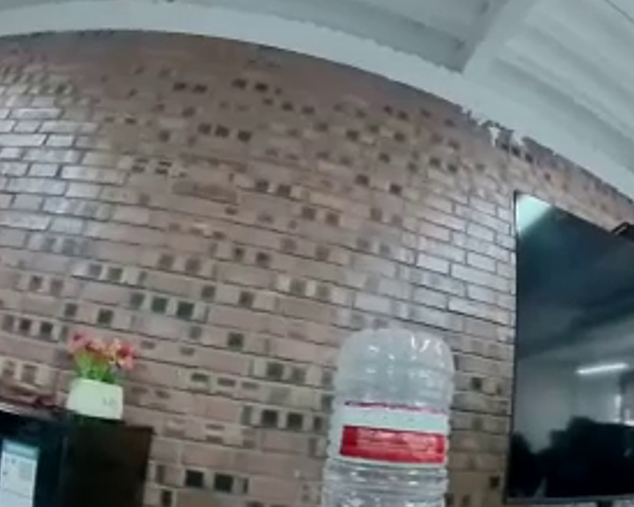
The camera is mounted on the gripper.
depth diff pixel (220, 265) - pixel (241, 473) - 25 centimetres
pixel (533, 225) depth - 78 centimetres
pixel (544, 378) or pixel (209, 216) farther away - pixel (209, 216)
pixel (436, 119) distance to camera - 147 centimetres
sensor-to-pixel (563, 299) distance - 69 centimetres
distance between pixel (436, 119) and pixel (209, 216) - 100 centimetres
